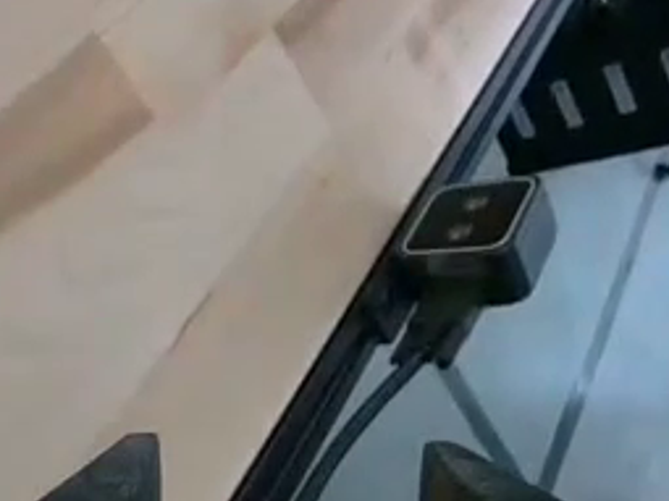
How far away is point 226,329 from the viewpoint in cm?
27.1

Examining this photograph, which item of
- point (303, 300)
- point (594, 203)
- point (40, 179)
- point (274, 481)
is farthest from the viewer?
point (594, 203)

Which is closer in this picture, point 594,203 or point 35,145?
point 35,145

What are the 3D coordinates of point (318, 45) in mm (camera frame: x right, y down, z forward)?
(-7, -76, 331)

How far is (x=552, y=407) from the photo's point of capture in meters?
2.334

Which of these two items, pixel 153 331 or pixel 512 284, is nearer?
pixel 153 331

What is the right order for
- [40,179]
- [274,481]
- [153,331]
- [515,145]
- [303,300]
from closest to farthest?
[40,179], [153,331], [274,481], [303,300], [515,145]

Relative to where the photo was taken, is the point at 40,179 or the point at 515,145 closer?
the point at 40,179

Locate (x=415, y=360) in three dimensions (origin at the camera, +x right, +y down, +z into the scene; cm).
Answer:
(2.7, 3.8, 29.6)

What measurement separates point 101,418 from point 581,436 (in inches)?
93.66

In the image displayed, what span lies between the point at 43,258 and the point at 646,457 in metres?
2.836

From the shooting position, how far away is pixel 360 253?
1.089 feet

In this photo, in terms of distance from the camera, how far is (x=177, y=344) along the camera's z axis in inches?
9.95

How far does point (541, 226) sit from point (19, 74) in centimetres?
19.3

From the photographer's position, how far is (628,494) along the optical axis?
263.4 centimetres

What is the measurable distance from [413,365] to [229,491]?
0.078m

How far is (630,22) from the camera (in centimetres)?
70.6

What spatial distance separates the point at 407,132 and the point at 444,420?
1.628m

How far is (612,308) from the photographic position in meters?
2.710

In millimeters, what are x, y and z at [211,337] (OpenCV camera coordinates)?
(-39, 27, 265)

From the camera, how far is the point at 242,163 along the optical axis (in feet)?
0.945

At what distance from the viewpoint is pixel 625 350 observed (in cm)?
274.4
